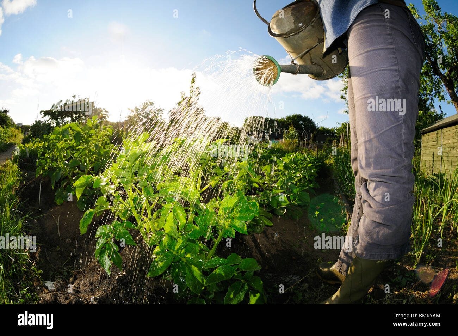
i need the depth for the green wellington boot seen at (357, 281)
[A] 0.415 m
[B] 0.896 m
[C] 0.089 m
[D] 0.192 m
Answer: B
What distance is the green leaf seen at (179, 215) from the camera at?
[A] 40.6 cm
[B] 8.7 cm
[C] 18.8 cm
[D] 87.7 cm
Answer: D
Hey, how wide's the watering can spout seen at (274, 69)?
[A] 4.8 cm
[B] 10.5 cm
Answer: B
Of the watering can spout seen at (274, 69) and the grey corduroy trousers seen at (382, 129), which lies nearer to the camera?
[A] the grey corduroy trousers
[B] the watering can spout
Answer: A
